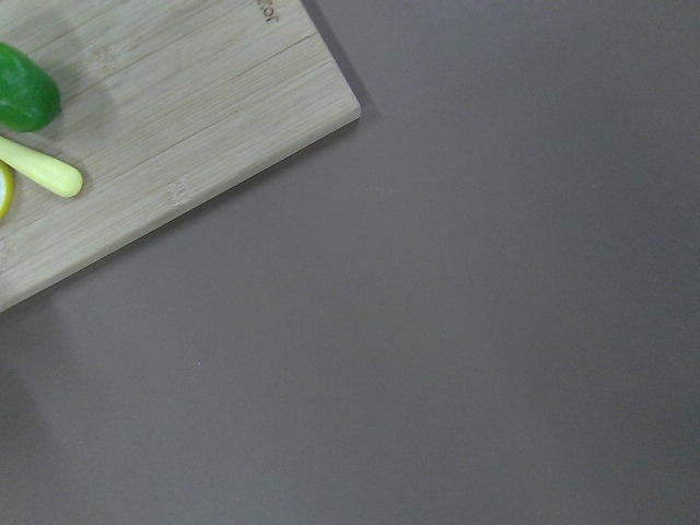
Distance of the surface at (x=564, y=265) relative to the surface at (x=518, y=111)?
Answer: 11.7 cm
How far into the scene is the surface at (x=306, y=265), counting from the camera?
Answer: 37.0 cm
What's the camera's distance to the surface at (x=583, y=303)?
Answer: 36.4 cm
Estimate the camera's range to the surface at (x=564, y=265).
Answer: 36.5 cm
